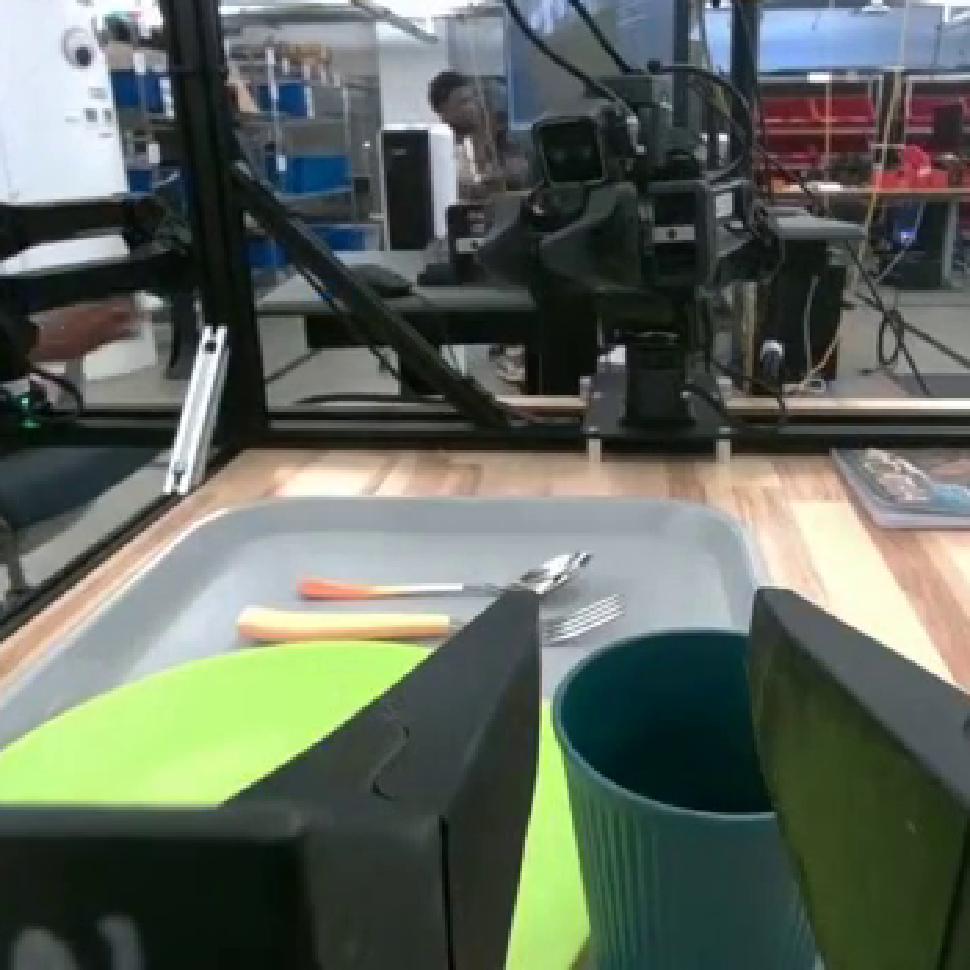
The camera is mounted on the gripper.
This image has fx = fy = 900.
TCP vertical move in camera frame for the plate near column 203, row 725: down
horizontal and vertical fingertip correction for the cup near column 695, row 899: right by 2.1 cm, down by 10.8 cm
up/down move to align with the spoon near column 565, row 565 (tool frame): down by 17.7 cm
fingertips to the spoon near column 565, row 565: 41.9 cm
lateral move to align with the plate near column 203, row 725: left by 16.2 cm
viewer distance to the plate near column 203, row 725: 38.2 cm
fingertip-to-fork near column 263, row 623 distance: 38.7 cm
